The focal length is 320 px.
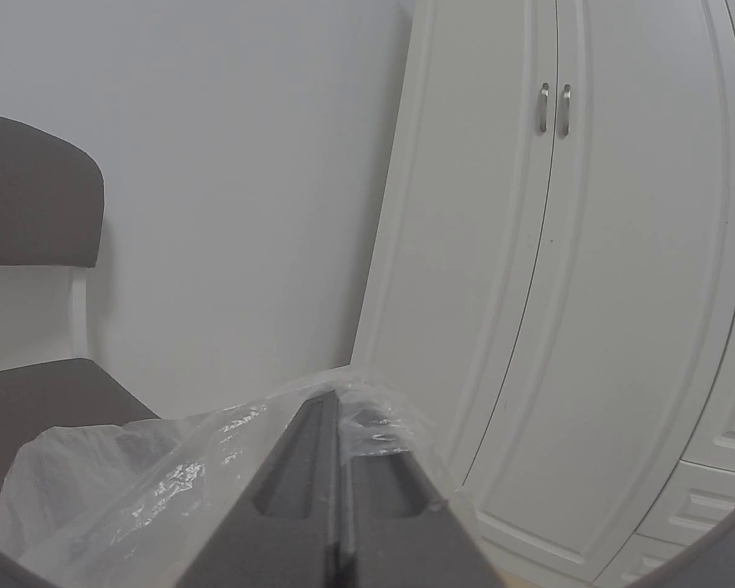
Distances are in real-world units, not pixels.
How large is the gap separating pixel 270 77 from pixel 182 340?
68.8 centimetres

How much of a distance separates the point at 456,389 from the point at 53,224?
0.82 metres

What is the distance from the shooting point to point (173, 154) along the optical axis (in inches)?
21.36

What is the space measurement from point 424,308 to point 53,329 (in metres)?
0.80

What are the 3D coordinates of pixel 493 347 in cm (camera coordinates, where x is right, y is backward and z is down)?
(26.3, -65.9, 11.7)

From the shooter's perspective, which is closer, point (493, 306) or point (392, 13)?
point (493, 306)

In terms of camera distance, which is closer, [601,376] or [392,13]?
[601,376]

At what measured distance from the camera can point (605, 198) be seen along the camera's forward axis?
1.643 ft

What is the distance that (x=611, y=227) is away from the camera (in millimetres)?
501

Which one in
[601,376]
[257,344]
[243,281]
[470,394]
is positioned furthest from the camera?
[257,344]

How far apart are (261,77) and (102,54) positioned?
0.37 meters

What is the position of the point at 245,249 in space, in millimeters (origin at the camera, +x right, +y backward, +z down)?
(-308, -764, -106)

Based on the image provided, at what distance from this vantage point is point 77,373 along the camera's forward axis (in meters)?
0.38

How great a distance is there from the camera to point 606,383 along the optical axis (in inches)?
20.74

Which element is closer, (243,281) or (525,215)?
(525,215)

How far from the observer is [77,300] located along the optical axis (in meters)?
0.41

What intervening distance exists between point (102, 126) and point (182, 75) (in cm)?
20.1

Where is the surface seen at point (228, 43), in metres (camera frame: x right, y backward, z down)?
(-0.309, -0.529, -0.554)

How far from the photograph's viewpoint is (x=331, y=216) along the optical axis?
96.2 cm

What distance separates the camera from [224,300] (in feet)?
2.50

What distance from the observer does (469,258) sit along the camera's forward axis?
2.220 feet

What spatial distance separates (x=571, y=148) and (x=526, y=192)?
4.95 inches

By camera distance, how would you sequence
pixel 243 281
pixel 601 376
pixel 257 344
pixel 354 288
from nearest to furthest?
pixel 601 376 < pixel 243 281 < pixel 257 344 < pixel 354 288
